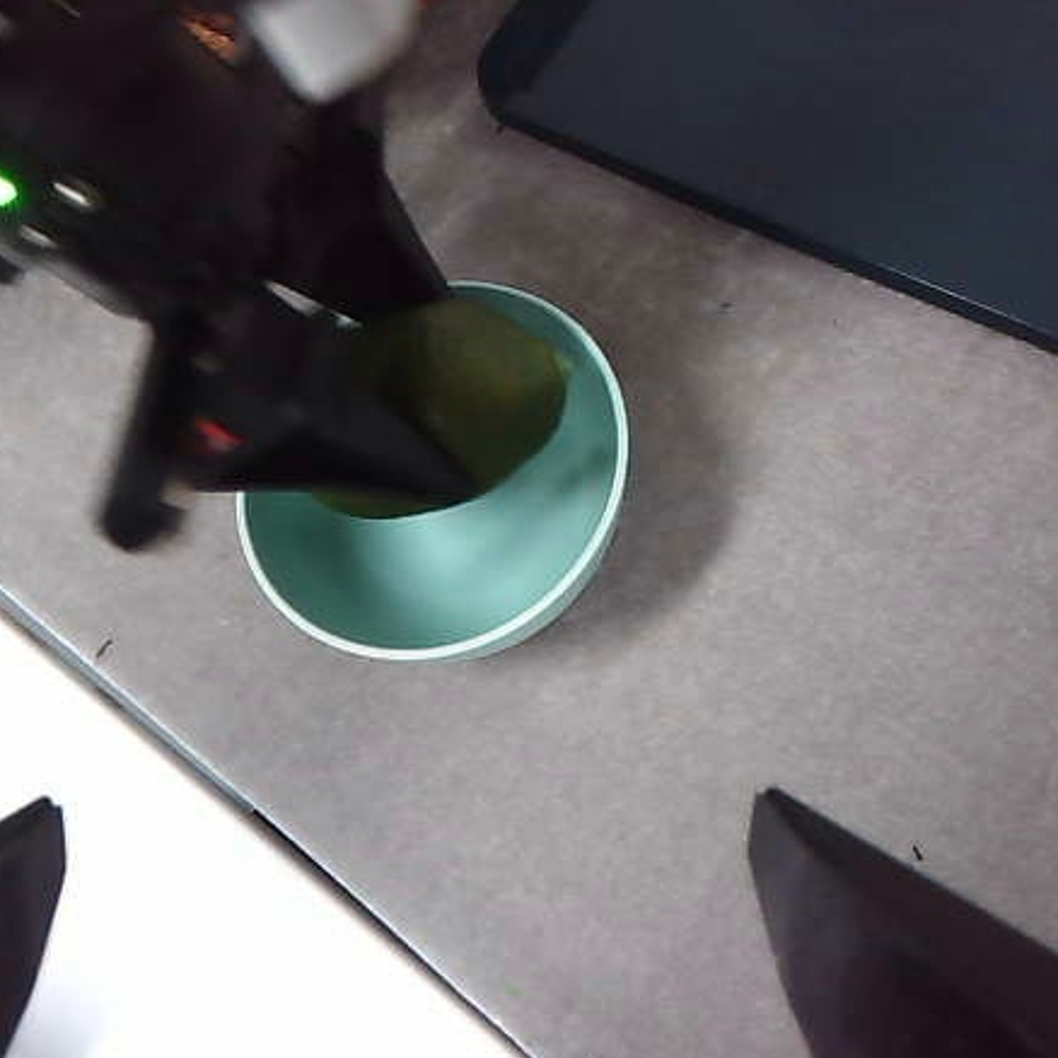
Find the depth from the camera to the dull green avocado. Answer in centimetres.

~28.0 centimetres

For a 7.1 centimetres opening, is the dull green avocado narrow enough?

yes

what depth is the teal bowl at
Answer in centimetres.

~35.4 centimetres

